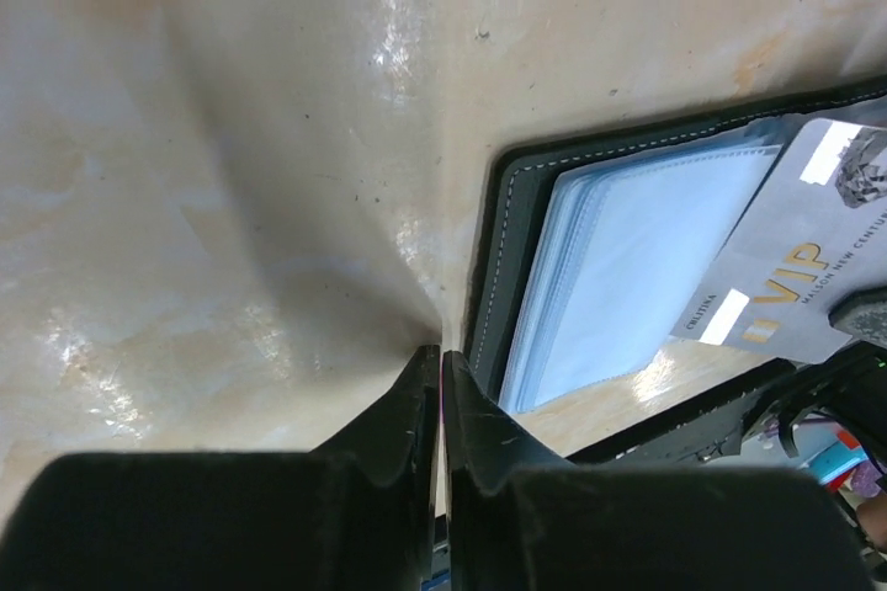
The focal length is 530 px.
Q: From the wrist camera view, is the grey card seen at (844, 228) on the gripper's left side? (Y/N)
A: N.
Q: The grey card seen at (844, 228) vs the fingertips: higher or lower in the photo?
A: Higher.
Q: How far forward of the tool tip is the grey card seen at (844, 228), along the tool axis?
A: 2.7 cm.
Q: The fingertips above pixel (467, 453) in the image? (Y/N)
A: Y.
